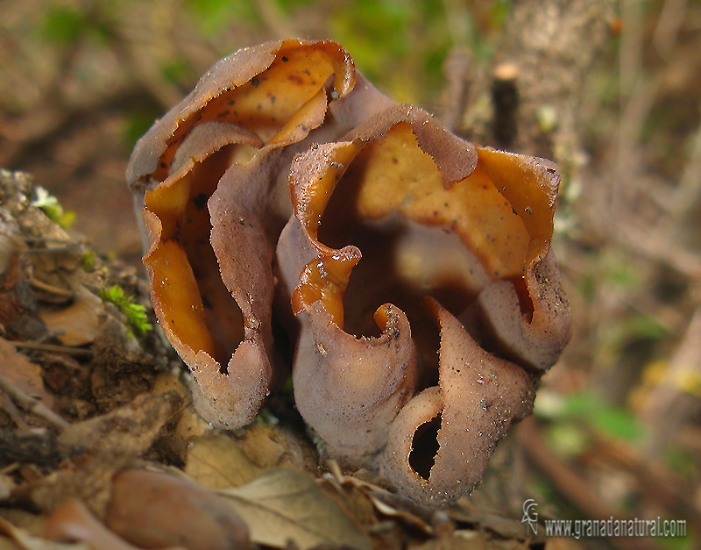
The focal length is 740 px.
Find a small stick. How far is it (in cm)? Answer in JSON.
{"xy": [55, 348], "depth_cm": 14.1}
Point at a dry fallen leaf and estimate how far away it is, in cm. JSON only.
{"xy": [123, 426], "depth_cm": 12.0}
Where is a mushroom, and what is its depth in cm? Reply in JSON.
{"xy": [349, 264], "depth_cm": 11.9}
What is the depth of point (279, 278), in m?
0.134
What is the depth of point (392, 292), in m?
0.144
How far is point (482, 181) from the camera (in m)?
0.130
